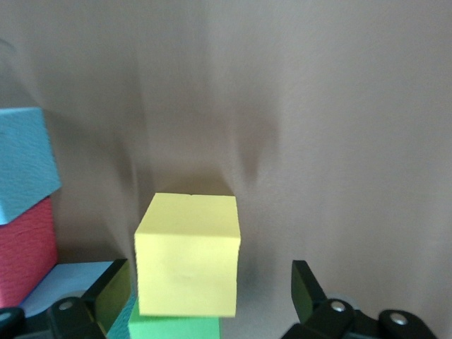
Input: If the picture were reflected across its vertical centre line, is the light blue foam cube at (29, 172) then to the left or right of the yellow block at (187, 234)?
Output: Right.
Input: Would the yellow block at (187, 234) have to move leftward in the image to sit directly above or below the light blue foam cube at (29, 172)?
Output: Yes.
